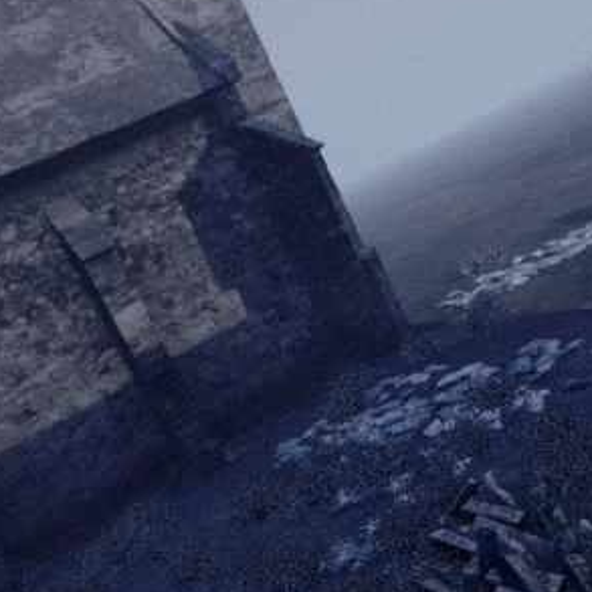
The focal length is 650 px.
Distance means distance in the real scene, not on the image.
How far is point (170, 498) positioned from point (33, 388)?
342 centimetres

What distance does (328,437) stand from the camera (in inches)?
441

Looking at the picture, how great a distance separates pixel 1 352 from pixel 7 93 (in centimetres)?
548

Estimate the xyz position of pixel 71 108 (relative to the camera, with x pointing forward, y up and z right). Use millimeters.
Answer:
(13336, 3822, -4631)

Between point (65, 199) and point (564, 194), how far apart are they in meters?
17.0

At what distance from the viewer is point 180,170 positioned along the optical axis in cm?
1398

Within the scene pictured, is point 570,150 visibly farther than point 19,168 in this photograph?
Yes

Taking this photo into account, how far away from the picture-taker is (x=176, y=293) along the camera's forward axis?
541 inches

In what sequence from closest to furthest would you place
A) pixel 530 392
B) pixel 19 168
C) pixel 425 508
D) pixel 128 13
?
pixel 425 508
pixel 530 392
pixel 19 168
pixel 128 13

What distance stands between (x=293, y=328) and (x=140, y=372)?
3850 millimetres

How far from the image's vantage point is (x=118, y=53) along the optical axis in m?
14.6

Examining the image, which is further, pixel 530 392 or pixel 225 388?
pixel 225 388

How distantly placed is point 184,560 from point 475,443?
13.8 feet

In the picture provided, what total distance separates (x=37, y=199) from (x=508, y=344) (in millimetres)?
9398

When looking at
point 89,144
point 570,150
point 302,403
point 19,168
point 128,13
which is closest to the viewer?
point 19,168

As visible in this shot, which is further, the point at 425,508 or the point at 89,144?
the point at 89,144

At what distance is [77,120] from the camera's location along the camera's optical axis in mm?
13068

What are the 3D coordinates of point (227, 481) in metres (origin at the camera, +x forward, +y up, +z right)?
(11.71, -3.44, -1.29)

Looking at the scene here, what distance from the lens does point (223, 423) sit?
13928 millimetres

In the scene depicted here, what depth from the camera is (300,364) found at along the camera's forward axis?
582 inches

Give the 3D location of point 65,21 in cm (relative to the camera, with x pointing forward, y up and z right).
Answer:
(1491, 623, -529)

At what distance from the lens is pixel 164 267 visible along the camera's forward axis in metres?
13.7

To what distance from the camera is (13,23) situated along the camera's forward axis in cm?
1466
